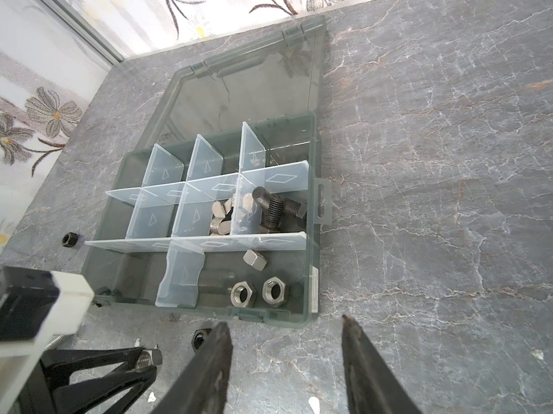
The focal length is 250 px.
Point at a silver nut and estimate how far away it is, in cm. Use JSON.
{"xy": [274, 293], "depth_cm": 24.9}
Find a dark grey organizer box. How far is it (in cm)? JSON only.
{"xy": [242, 101], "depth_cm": 39.1}
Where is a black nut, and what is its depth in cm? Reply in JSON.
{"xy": [71, 237], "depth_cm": 41.5}
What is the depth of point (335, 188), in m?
0.27
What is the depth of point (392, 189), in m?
0.25
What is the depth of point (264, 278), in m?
0.26
